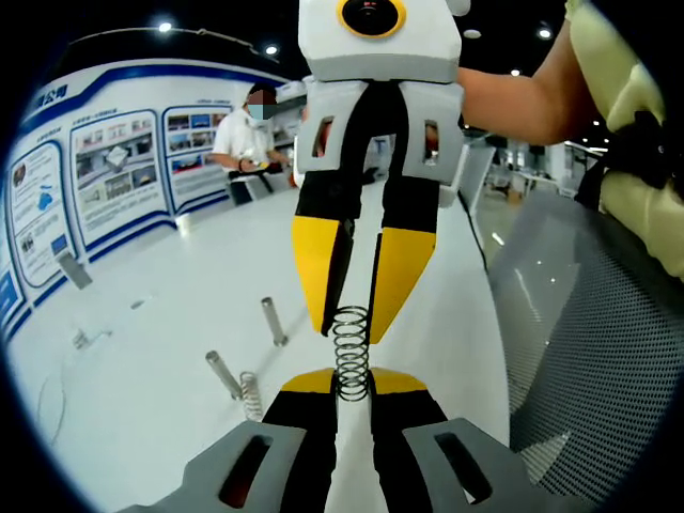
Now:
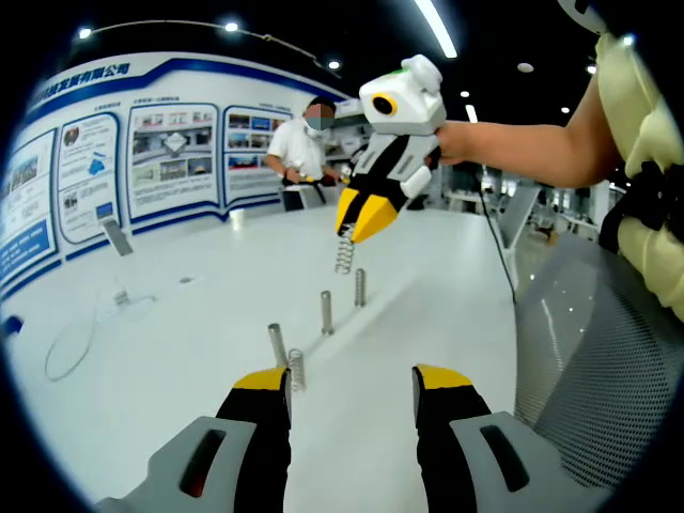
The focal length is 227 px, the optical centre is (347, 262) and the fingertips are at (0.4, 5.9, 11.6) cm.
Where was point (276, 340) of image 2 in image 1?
[219, 369]
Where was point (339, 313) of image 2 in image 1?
[291, 316]
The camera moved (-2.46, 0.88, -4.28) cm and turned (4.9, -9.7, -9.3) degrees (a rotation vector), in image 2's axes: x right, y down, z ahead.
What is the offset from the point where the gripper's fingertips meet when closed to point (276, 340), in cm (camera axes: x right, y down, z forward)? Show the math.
In image 1: (219, 369)
Lens distortion: too large to triangulate
Depth by eye ≈ 19.7 cm
Right of the camera ≈ -6.7 cm
Down from the camera ≈ 7.4 cm
From the fingertips = (right, down, depth) - fingertips = (-6.7, 7.4, 19.7) - (0.4, 5.9, 11.6) = (-7.1, 1.5, 8.1) cm
Between the fingers? no
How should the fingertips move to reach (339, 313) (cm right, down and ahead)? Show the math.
In image 1: (291, 316)
Lens distortion: too large to triangulate
Depth by eye ≈ 32.3 cm
Right of the camera ≈ -1.2 cm
Down from the camera ≈ 7.5 cm
From the fingertips = (right, down, depth) - fingertips = (-1.2, 7.5, 32.3) - (0.4, 5.9, 11.6) = (-1.6, 1.6, 20.7) cm
Between the fingers? no
